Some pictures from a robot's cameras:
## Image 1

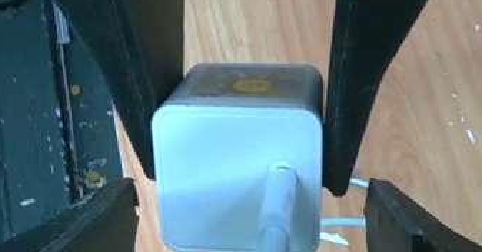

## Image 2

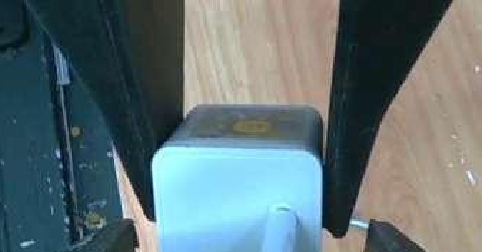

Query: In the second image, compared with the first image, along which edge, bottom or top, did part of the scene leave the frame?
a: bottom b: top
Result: a
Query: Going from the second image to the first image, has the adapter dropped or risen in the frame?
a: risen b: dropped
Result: a
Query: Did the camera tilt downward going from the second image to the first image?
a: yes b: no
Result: a
